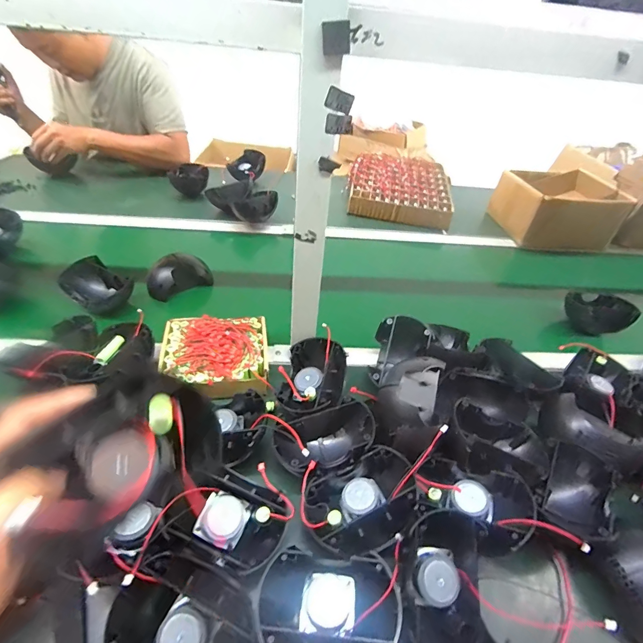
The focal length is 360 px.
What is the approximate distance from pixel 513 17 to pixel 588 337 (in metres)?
0.712

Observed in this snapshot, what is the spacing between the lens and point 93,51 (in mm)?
1059

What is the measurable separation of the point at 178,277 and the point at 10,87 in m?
0.877

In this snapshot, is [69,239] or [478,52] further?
[69,239]

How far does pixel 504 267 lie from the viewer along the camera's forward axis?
1120 mm

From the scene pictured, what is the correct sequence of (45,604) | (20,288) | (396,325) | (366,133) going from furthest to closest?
(366,133) > (20,288) > (396,325) > (45,604)

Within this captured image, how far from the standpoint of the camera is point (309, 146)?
0.395 metres

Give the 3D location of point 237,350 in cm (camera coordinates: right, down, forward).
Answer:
(-13.0, 4.5, 56.4)

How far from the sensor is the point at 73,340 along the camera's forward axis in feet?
1.823

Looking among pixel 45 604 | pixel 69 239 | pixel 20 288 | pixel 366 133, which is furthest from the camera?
pixel 366 133

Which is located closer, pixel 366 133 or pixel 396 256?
pixel 396 256

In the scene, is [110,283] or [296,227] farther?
[110,283]

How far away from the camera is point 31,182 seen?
112.3cm

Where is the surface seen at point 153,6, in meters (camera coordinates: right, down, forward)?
(-0.156, -0.293, 0.337)

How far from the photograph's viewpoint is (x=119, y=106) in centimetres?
115.9

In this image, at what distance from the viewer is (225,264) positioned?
1.024m

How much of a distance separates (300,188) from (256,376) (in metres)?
0.286

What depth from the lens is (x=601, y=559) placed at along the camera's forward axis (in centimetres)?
42.5

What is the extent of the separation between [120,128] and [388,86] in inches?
58.18

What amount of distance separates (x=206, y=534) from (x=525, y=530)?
351mm

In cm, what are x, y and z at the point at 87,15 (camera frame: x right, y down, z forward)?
(-22.1, -29.0, 34.2)

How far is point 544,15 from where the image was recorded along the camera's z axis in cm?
36.9

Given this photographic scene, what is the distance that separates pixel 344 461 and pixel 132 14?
0.525 metres
